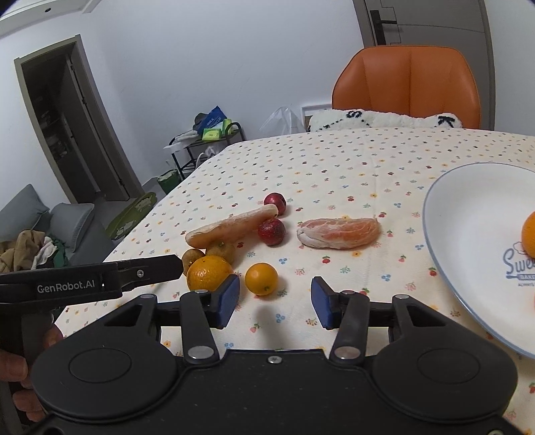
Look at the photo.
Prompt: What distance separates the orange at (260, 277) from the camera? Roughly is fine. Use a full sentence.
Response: In camera coordinates, the orange at (260, 277) has a depth of 0.18 meters.

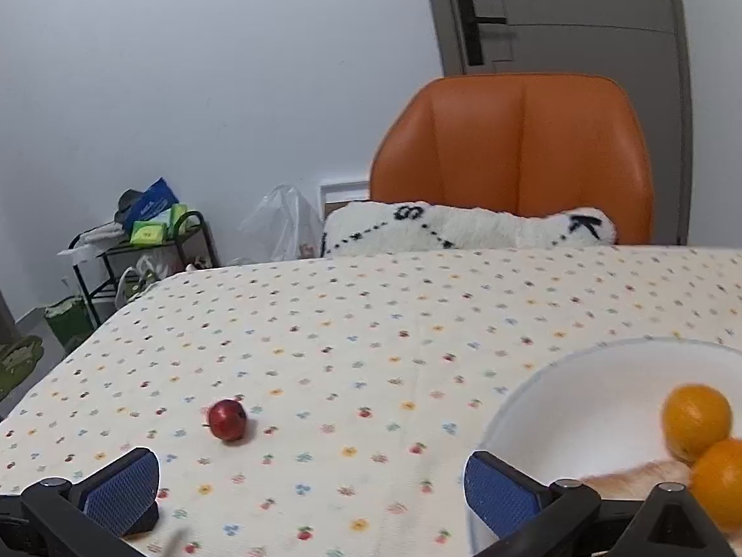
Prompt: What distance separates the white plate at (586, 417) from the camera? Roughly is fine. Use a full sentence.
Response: In camera coordinates, the white plate at (586, 417) has a depth of 0.20 meters.

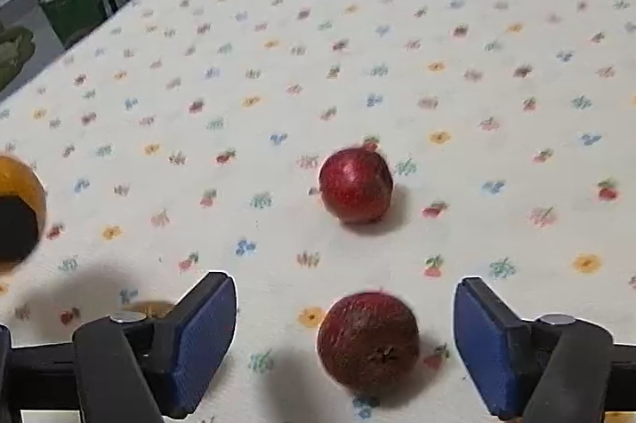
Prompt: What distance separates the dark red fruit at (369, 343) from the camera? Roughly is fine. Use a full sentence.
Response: In camera coordinates, the dark red fruit at (369, 343) has a depth of 0.15 meters.

